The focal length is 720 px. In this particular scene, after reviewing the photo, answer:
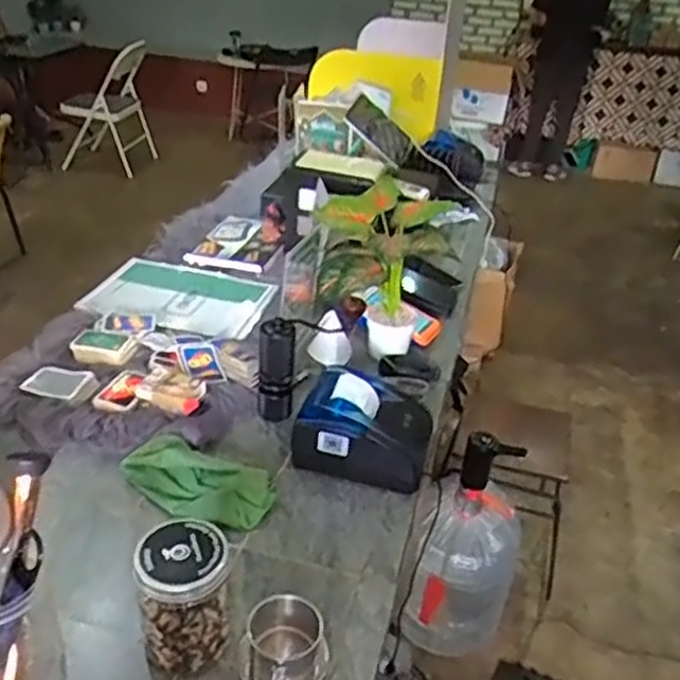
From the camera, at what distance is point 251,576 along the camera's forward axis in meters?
0.853

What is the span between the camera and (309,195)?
4.829 ft

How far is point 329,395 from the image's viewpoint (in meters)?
0.982

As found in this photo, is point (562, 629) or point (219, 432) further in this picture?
point (562, 629)

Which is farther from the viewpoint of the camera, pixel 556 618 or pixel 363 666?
pixel 556 618

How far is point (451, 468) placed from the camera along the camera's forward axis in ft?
6.847

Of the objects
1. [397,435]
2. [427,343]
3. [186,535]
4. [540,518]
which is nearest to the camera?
[186,535]

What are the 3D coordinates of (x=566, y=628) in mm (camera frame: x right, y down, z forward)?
(631, 805, 2017)

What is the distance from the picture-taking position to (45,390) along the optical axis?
1.092m

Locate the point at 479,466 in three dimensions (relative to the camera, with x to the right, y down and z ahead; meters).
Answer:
(0.312, 0.283, 1.617)

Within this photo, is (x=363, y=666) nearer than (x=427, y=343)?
Yes

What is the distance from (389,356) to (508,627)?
1088 mm

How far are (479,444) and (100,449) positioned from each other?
911mm

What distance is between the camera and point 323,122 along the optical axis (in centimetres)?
199.7

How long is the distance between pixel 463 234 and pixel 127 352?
3.312ft

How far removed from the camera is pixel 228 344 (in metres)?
1.223

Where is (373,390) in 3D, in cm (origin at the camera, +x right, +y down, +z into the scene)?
(4.7, 7.0, 100.9)

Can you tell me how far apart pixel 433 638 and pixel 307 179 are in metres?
1.189

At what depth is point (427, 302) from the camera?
4.798 feet

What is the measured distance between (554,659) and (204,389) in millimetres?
1383

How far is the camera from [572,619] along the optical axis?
2079mm

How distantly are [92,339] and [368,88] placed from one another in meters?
1.378

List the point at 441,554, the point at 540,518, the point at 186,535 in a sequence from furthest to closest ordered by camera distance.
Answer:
the point at 540,518, the point at 441,554, the point at 186,535
